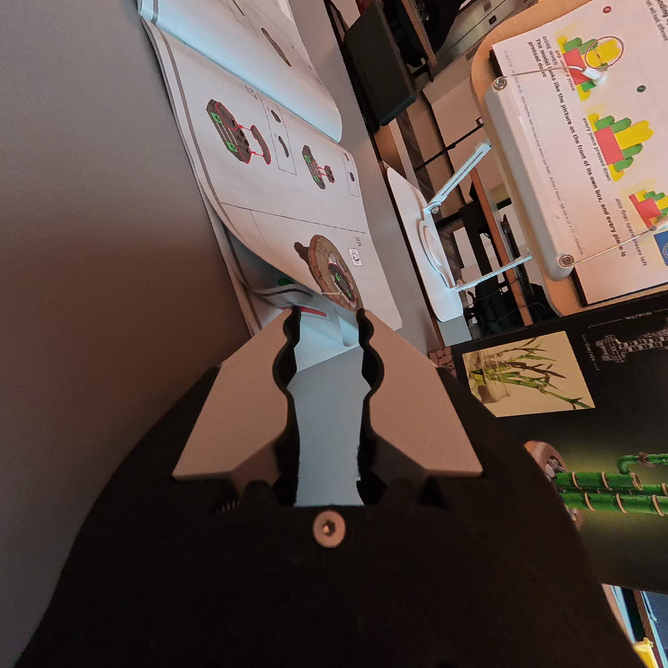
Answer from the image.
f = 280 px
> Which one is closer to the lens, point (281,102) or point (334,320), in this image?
Point (334,320) is closer to the camera.
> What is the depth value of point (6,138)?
The camera is 8.8 centimeters from point (6,138).
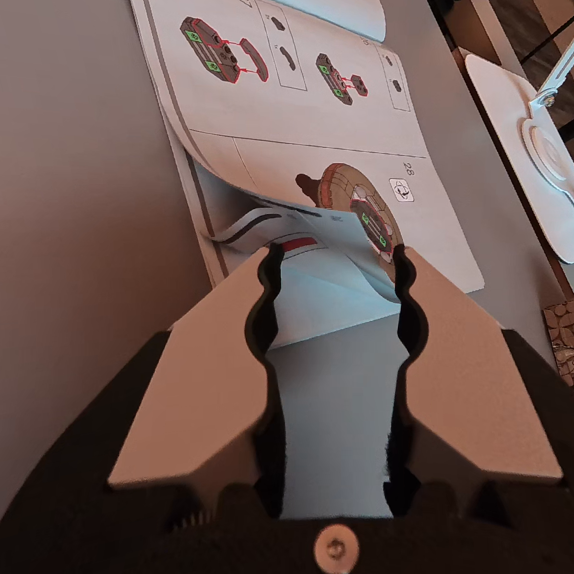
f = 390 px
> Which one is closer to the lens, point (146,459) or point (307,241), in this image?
Point (146,459) is closer to the camera.
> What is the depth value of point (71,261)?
The camera is 13.0 centimeters from point (71,261).
